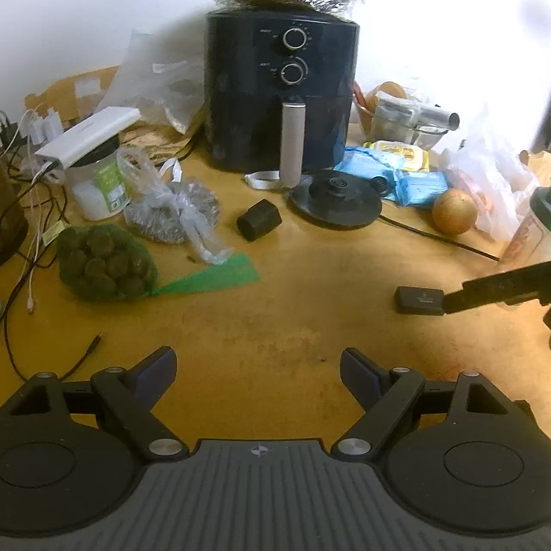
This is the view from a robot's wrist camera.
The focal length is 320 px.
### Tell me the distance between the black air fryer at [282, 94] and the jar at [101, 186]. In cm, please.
Approximately 27.9 cm.

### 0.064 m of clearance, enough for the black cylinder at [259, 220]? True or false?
true

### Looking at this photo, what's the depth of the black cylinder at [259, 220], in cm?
Approximately 38.3 cm.

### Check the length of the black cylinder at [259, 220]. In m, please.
Somewhere around 0.057 m.

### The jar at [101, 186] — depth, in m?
Depth: 0.387 m.

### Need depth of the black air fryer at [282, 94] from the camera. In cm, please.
Depth: 38.7 cm.

